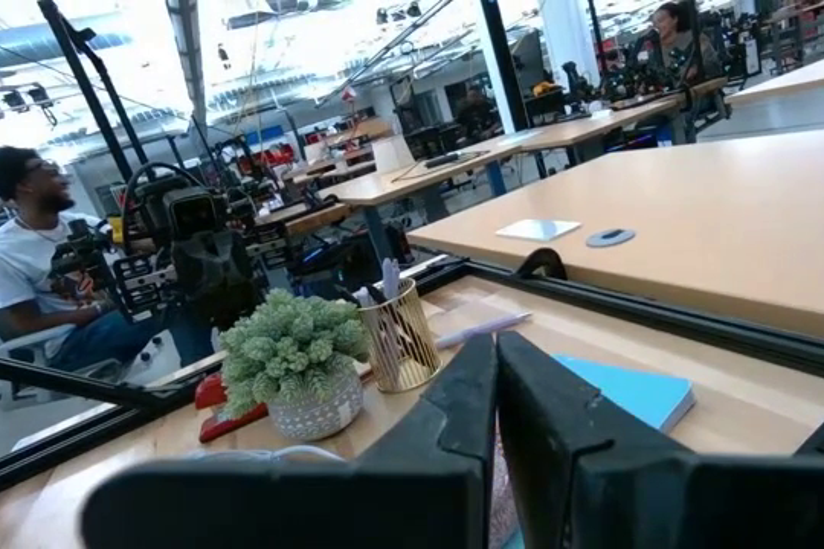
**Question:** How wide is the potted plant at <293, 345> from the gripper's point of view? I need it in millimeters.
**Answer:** About 119 millimeters, judging by the image.

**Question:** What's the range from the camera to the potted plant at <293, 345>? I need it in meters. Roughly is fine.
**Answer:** Roughly 0.44 meters.

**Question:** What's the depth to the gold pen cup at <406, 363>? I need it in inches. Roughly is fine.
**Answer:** The camera is 21 inches from the gold pen cup at <406, 363>.

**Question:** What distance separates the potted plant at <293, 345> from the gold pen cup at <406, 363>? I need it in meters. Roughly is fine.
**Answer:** 0.13 meters

